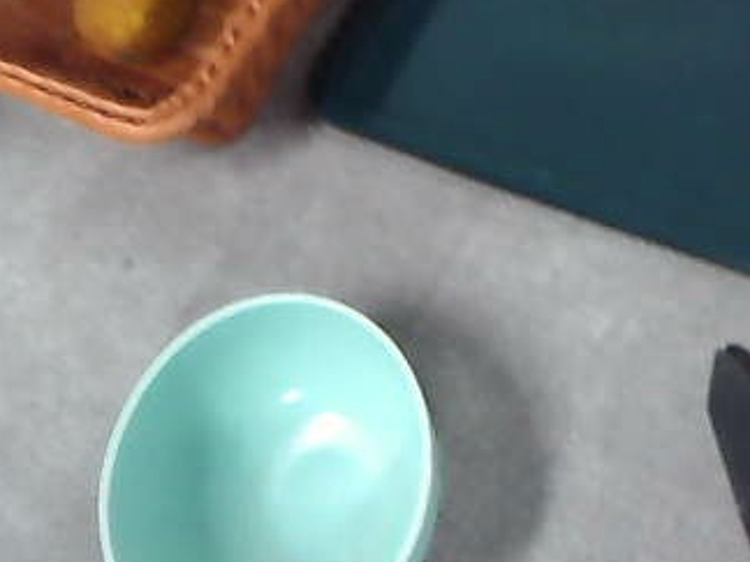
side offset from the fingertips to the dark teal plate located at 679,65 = 0.139 m right
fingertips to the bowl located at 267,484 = 0.289 m
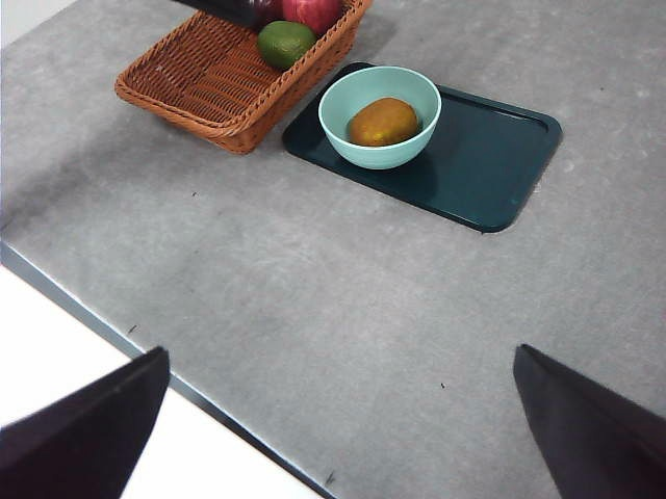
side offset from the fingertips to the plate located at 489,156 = 0.150 m right
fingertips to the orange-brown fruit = 0.375 m
